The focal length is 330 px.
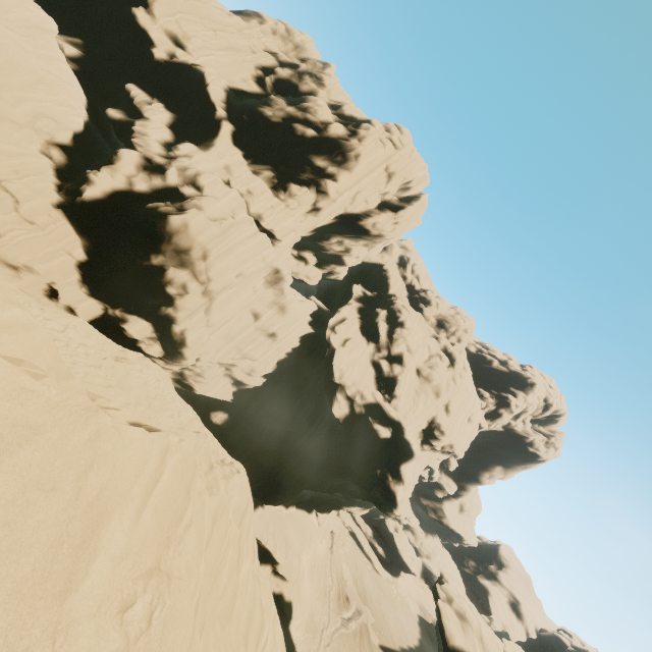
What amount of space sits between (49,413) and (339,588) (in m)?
56.1

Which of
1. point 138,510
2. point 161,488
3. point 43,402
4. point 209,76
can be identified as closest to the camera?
point 43,402

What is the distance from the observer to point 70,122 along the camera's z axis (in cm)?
2573

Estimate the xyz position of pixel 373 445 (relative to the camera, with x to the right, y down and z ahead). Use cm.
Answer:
(471, 1191, 3244)

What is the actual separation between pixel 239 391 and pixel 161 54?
111 ft

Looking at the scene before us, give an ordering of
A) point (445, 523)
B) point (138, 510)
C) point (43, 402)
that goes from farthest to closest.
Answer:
point (445, 523) → point (138, 510) → point (43, 402)

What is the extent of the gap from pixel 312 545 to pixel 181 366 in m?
34.8

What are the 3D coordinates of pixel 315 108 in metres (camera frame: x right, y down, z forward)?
(-1.05, -21.27, 31.88)

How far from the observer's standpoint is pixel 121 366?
1539 cm

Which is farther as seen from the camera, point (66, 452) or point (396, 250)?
point (396, 250)

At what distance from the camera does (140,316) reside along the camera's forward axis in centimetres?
2695

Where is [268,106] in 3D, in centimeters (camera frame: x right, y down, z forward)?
(-554, -2113, 3138)

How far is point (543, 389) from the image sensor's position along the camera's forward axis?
2448 inches

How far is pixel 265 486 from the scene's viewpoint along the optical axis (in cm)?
3503

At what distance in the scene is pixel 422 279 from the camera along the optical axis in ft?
200

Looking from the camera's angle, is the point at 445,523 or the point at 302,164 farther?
the point at 445,523

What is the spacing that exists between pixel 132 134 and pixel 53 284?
544 inches

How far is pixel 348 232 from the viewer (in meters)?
40.2

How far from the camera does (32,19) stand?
23703mm

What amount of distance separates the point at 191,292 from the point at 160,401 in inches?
533

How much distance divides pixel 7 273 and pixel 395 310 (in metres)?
41.2

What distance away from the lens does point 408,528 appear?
224ft

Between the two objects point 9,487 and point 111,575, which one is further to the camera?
point 111,575
